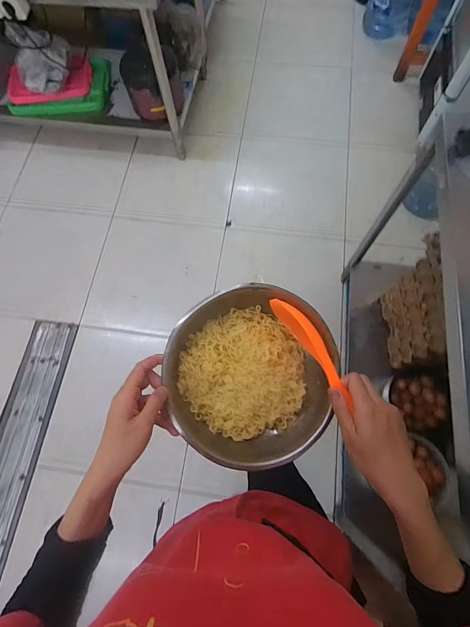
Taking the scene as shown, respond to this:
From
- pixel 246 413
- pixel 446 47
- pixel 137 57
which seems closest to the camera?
pixel 246 413

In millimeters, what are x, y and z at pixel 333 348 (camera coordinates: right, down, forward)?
(127, 45, 413)

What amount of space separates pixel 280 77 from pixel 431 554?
257.5cm

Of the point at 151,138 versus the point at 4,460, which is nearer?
the point at 4,460

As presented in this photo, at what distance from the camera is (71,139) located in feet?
5.86

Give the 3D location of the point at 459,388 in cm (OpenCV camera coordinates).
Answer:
(38.5, 12.9, 55.2)

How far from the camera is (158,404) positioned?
356mm

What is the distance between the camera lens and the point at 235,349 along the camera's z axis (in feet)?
1.42

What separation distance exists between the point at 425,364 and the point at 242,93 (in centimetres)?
188.8

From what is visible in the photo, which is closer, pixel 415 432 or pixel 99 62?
pixel 415 432

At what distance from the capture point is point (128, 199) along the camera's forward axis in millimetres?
1801

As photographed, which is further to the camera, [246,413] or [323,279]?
[323,279]

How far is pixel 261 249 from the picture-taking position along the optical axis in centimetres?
158.8

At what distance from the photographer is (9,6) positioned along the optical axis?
1075mm

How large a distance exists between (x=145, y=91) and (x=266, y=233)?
89.3 cm

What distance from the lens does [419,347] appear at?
1055mm

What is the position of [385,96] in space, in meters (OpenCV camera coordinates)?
(0.935, -1.345, 1.996)

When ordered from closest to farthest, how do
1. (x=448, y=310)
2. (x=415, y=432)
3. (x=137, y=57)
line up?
(x=448, y=310), (x=415, y=432), (x=137, y=57)

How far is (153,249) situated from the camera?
4.930ft

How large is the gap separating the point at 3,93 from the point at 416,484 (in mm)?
2388

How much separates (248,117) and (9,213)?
1.45m

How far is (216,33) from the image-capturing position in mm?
2176

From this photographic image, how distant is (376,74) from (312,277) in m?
1.54
